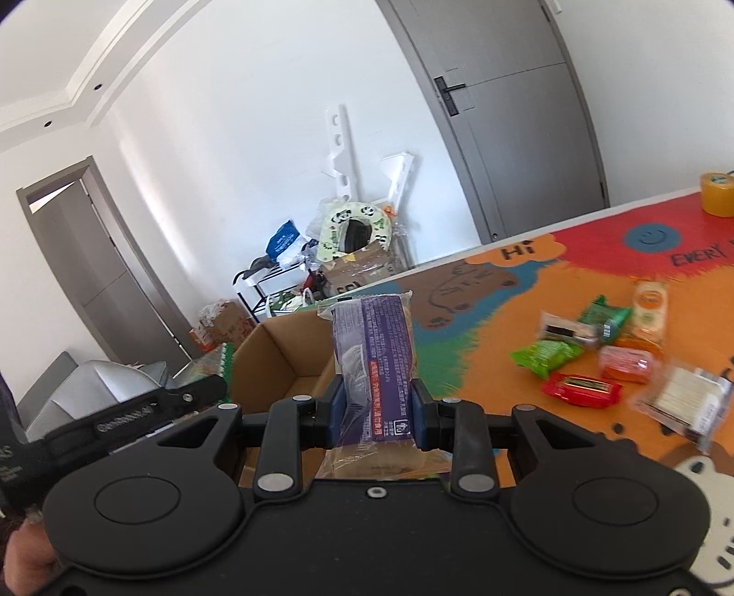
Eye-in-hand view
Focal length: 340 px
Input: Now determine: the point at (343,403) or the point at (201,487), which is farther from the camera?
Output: point at (343,403)
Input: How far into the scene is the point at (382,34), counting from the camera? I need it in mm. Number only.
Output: 1409
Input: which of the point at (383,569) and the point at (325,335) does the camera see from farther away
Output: point at (325,335)
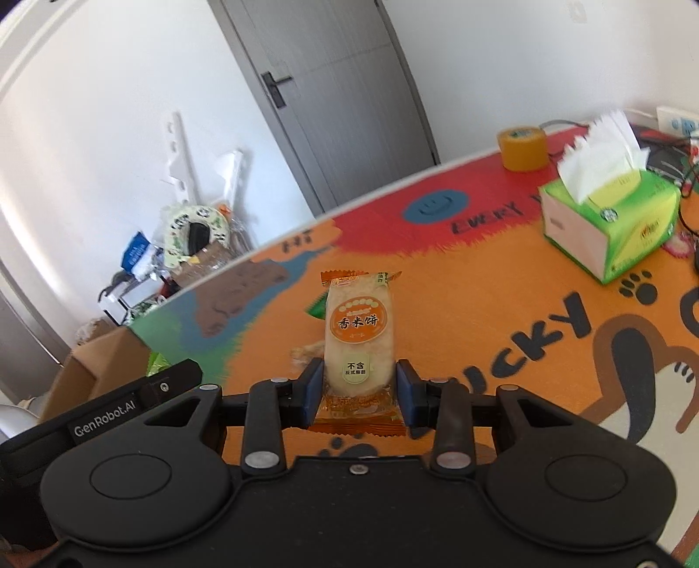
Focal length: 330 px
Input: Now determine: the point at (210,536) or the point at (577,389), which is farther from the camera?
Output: point at (577,389)
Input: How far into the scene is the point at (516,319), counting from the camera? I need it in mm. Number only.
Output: 243
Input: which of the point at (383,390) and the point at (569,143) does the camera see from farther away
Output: point at (569,143)
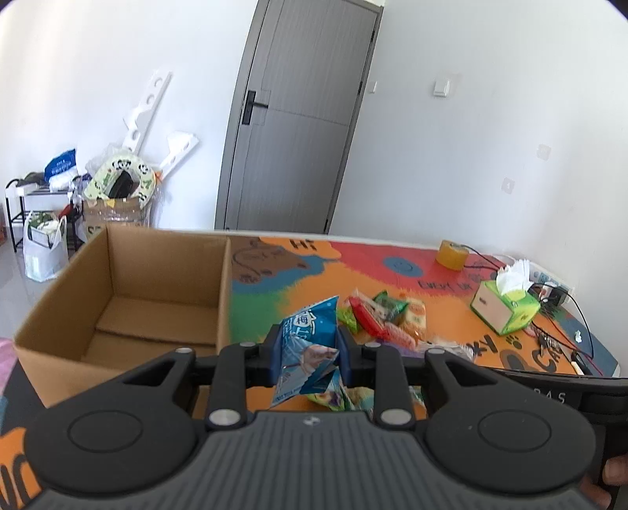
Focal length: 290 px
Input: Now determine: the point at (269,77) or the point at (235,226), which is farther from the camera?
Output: point at (235,226)
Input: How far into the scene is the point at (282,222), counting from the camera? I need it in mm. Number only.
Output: 2121
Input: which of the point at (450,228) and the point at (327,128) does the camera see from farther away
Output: point at (327,128)
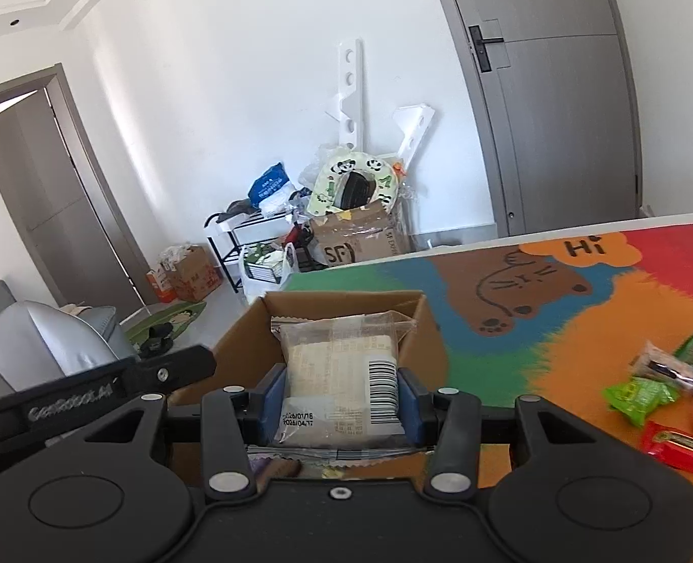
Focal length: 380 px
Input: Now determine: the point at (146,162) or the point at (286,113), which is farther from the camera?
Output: point at (146,162)
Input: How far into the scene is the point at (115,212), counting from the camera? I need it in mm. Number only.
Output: 2313
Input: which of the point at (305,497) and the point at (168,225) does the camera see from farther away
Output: point at (168,225)
